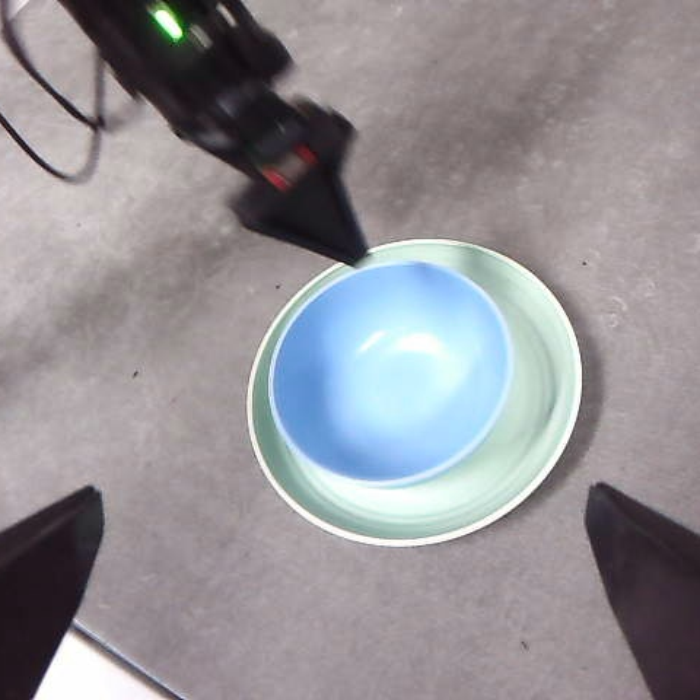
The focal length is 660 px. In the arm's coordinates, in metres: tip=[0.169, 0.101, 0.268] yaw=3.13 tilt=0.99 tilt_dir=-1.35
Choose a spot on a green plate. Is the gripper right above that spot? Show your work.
Green plate: at (446, 506)
Spot straight below the gripper: (509, 679)
Gap right in the picture ≈ -0.021 m
Gap up in the picture ≈ 0.085 m
Picture right, in the arm's axes = (cos(yaw), sin(yaw)) = (cos(3.13), sin(3.13)) = (-1.000, 0.012)
Picture up, in the arm's axes = (-sin(yaw), cos(yaw)) = (-0.012, -1.000)
Move = gap right · picture right + gap up · picture up = -0.021 · (-1.000, 0.012) + 0.085 · (-0.012, -1.000) = (0.020, -0.085) m
Target = tip + move = (0.169, 0.101) + (0.020, -0.085) = (0.189, 0.016) m
Distance to move = √(0.020² + (-0.085)²) = 0.087 m
Lined up (within 0.02 m)? 0.087 ≥ 0.02, so no
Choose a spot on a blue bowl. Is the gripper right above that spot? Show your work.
Blue bowl: at (388, 382)
Spot straight below the gripper: (509, 679)
Gap right in the picture ≈ -0.051 m
Gap up in the picture ≈ 0.168 m
Picture right, in the arm's axes = (cos(yaw), sin(yaw)) = (cos(3.13), sin(3.13)) = (-1.000, 0.012)
Picture up, in the arm's axes = (-sin(yaw), cos(yaw)) = (-0.012, -1.000)
Move = gap right · picture right + gap up · picture up = -0.051 · (-1.000, 0.012) + 0.168 · (-0.012, -1.000) = (0.049, -0.169) m
Target = tip + move = (0.169, 0.101) + (0.049, -0.169) = (0.218, -0.068) m
Distance to move = √(0.049² + (-0.169)²) = 0.176 m
Lined up (within 0.02 m)? 0.176 ≥ 0.02, so no
